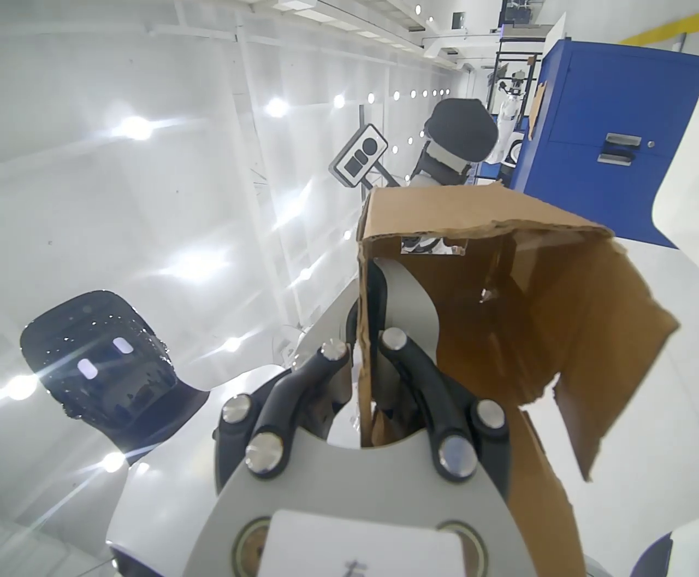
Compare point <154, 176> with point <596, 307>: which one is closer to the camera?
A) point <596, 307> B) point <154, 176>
A

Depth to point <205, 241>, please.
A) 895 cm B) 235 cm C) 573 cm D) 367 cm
D

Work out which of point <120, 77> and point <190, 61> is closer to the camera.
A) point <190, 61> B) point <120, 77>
B

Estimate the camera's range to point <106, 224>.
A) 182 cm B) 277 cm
B

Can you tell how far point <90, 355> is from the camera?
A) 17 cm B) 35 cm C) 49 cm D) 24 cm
B

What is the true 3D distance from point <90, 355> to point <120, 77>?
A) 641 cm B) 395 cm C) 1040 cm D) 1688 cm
B

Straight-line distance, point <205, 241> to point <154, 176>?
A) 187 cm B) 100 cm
B

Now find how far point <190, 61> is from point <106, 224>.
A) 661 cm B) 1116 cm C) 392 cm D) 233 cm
D

